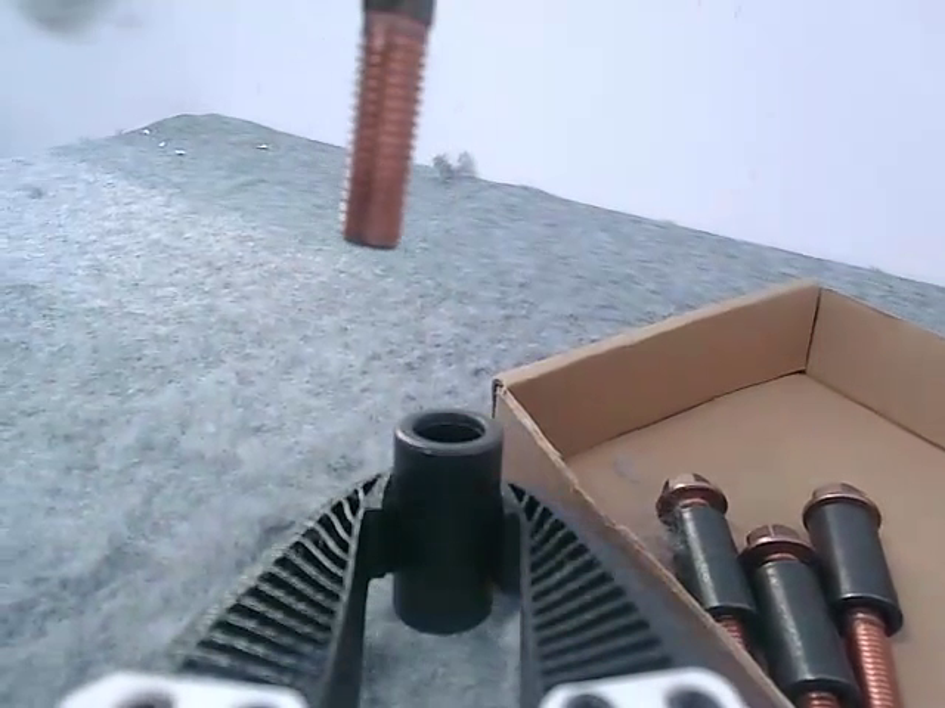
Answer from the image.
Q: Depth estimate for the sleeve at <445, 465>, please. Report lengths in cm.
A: 11.6 cm.
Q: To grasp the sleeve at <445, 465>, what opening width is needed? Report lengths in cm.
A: 2.1 cm.
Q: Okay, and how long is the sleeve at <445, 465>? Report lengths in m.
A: 0.041 m.
